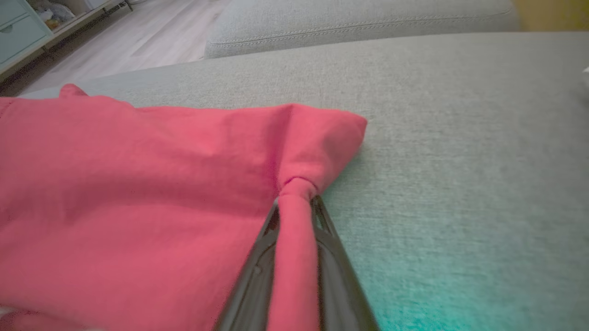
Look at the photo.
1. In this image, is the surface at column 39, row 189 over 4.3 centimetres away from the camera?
yep
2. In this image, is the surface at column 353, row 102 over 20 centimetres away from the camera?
nope
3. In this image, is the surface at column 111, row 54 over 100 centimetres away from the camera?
yep
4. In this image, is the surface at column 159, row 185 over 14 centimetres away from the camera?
nope
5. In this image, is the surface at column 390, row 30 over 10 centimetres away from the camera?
yep
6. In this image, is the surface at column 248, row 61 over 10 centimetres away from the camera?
yep
